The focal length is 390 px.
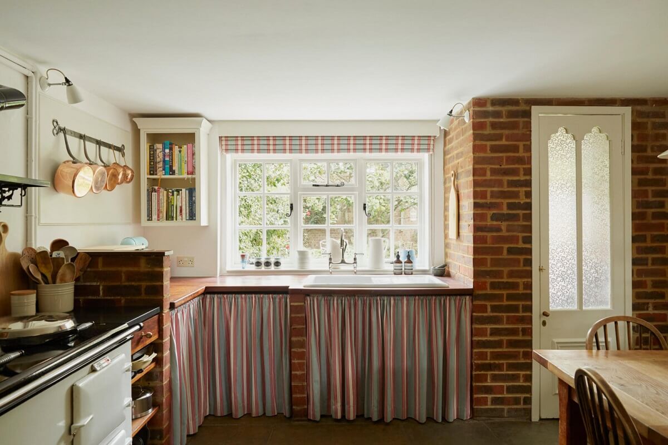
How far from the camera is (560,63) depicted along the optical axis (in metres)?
2.16

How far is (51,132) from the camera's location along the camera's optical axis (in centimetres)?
229

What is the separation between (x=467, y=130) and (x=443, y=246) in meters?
1.06

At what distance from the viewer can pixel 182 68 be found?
222 cm

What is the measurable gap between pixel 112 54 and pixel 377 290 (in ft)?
6.86

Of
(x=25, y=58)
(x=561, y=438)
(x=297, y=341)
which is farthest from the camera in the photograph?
(x=297, y=341)

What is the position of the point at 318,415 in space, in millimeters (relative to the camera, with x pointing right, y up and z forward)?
(-106, -1336, 2688)

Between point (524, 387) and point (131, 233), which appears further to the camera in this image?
point (131, 233)

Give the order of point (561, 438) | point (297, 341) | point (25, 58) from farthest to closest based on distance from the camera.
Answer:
1. point (297, 341)
2. point (25, 58)
3. point (561, 438)

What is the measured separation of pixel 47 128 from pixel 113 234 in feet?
3.02

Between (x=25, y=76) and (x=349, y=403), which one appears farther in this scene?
(x=349, y=403)

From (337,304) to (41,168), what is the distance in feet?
6.46

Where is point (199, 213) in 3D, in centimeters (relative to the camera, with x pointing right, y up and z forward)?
(-111, 7, 319)

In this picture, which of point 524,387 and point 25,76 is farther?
point 524,387

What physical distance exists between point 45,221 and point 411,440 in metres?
2.58

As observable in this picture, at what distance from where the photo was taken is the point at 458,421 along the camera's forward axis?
2701 millimetres

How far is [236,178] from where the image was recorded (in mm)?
3586

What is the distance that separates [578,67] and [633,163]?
987 mm

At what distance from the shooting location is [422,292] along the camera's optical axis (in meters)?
2.69

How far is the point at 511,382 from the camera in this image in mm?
2703

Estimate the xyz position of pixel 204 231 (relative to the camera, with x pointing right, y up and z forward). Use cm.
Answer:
(-113, -8, 338)

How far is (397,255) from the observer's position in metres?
3.38

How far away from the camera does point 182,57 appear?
207 cm
